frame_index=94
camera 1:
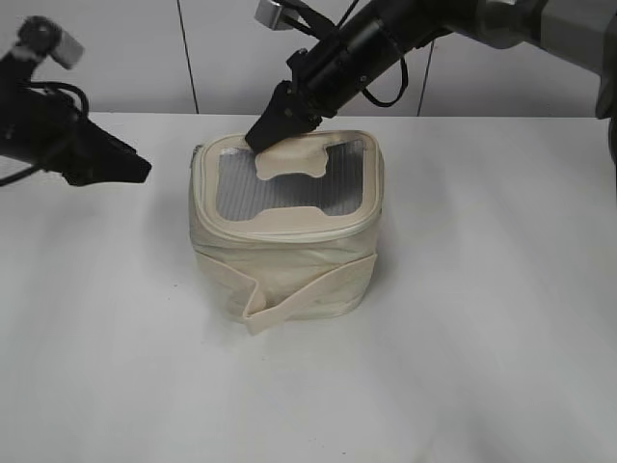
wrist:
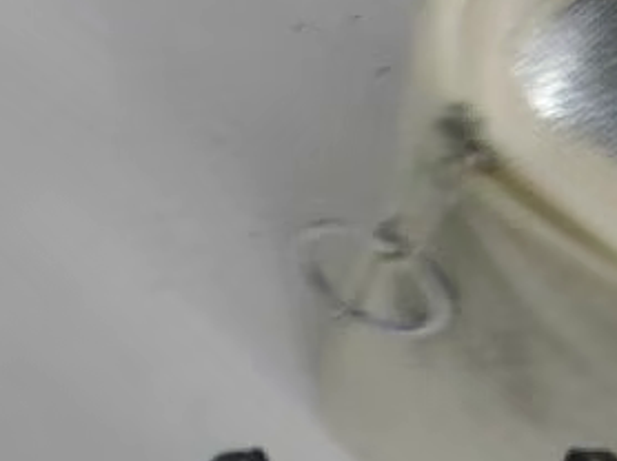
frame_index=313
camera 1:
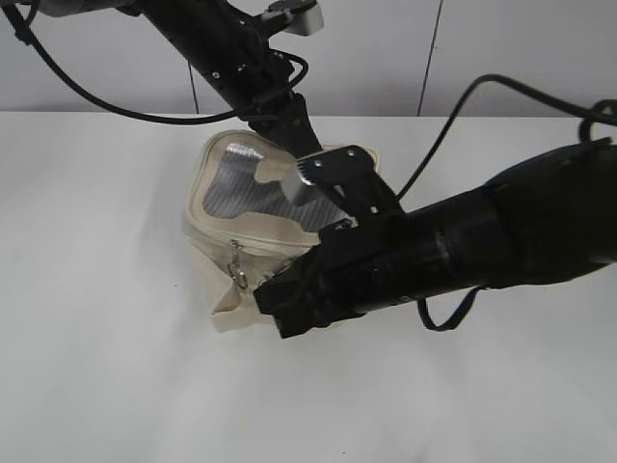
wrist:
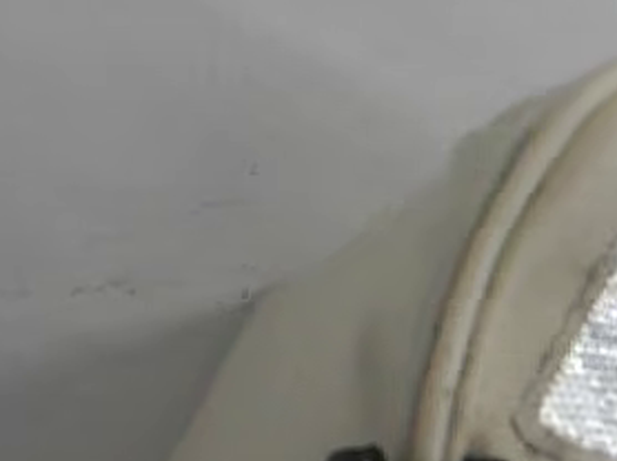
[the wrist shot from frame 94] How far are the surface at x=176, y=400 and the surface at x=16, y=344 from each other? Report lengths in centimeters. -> 3.6
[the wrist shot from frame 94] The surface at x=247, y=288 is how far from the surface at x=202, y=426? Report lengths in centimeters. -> 3.5
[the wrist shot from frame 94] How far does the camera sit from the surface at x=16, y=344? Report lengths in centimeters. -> 24.3
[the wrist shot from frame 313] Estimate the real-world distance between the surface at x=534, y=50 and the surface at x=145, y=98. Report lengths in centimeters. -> 8.1
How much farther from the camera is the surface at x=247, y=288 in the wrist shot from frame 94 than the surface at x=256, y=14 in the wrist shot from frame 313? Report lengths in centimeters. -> 4.2
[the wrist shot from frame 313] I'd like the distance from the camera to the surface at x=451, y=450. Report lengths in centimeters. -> 11.3
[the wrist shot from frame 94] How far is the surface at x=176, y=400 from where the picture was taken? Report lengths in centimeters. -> 24.4
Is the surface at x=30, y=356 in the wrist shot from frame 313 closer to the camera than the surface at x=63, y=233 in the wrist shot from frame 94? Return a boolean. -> true
